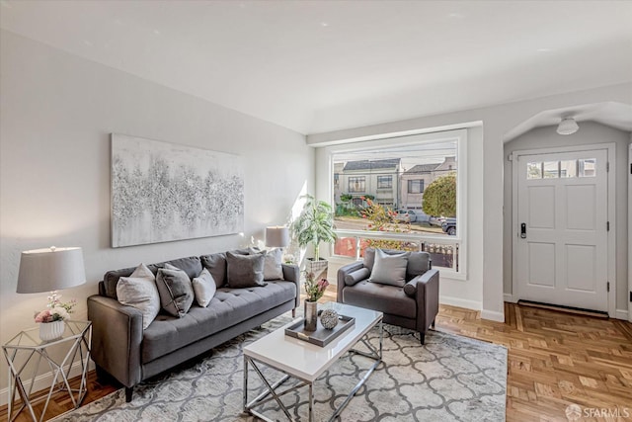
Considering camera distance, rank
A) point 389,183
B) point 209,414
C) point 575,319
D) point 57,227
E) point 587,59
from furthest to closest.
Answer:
point 389,183
point 575,319
point 587,59
point 57,227
point 209,414

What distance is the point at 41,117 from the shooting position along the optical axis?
7.92 ft

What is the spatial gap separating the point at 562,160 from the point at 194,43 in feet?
15.3

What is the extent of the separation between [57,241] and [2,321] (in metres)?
0.64

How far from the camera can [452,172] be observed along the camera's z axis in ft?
14.5

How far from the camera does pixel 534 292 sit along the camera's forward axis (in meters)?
4.30

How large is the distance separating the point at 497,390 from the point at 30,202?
384 centimetres

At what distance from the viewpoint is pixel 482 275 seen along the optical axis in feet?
13.2

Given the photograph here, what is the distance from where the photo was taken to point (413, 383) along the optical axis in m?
2.42

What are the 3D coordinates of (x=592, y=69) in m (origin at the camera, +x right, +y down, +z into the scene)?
(2.74, -1.40, 3.04)

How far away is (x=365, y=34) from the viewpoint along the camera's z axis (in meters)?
2.68

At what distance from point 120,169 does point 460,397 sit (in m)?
3.43

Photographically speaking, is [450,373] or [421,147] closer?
[450,373]

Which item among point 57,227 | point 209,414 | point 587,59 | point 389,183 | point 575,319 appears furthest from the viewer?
point 389,183

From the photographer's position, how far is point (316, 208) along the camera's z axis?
521 centimetres

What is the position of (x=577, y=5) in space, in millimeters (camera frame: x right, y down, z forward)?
(1920, -1510, 2260)

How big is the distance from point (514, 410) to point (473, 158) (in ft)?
9.94

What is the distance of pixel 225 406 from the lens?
2186mm

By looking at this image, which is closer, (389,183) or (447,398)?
(447,398)

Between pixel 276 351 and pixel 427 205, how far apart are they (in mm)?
3369

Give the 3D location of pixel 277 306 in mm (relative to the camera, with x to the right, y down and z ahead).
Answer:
(-430, 1082, 3475)

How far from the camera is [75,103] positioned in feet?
8.51

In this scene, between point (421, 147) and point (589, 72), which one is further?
point (421, 147)
